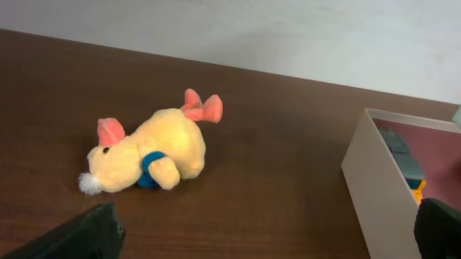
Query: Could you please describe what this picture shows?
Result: A pale yellow plush toy with pink ears and a blue band lies on a dark brown surface, with part of a white-sided box at the right and dark gripper tips at the lower corners.
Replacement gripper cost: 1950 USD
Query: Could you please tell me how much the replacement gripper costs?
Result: The replacement gripper costs 1950 USD.
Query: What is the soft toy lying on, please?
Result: A dark brown surface.
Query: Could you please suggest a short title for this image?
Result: Plush Toy on a Dark Tabletop.
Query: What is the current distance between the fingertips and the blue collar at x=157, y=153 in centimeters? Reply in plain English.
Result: My estimate: 23.1 cm.
